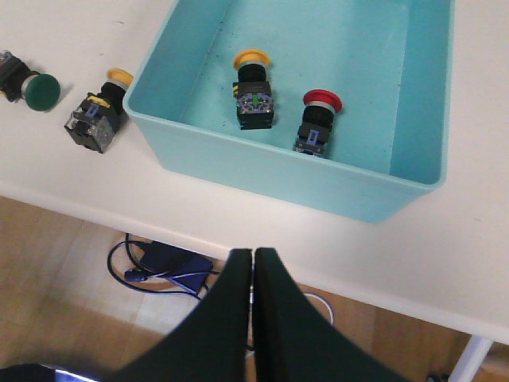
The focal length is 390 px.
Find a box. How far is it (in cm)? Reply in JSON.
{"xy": [380, 52], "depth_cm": 45.0}
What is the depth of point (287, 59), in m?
0.44
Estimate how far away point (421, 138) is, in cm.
32.6
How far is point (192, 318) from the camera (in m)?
0.07
